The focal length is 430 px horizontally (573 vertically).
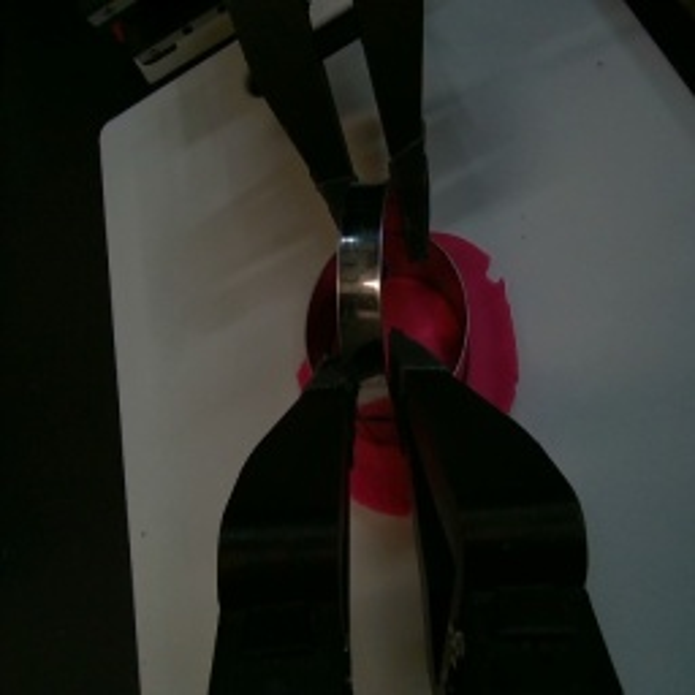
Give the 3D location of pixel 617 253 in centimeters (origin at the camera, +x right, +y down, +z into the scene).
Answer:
(11.7, -3.0, 18.0)

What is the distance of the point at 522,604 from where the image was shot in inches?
2.74

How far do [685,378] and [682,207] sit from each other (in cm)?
5.6

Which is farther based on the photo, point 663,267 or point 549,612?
point 663,267

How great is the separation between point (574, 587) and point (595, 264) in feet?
0.47

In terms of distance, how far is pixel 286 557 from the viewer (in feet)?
0.23

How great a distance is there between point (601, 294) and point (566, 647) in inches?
5.70

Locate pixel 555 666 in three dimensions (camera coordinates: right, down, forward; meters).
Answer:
(0.032, 0.036, 0.063)

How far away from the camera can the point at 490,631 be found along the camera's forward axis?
2.65 inches

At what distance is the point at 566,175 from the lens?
0.630 ft

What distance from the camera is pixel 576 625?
0.07 meters

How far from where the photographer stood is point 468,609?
0.07m

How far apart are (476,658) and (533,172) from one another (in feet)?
0.57

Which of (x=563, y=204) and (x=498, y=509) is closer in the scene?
(x=498, y=509)

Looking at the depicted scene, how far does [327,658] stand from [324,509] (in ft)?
0.06

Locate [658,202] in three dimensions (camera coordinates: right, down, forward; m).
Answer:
(0.135, -0.047, 0.181)

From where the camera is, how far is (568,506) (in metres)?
0.07

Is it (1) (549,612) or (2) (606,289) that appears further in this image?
(2) (606,289)

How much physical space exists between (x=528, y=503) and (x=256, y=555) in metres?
0.05

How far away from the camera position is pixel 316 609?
0.231 feet

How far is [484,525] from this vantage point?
7.2 centimetres
